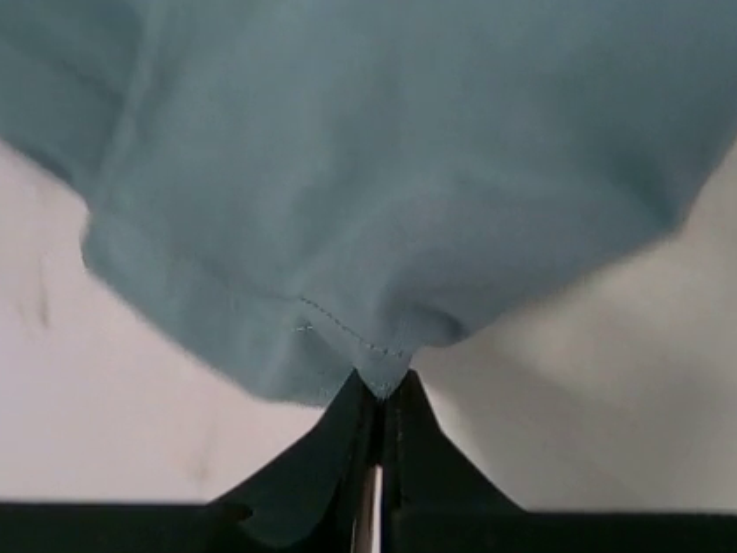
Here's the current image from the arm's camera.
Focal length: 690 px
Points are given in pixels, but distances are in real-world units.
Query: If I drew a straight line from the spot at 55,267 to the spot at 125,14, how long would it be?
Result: ~4.7 in
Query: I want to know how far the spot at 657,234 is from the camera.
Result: ~5.2 in
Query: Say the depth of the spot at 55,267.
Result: ~10.9 in
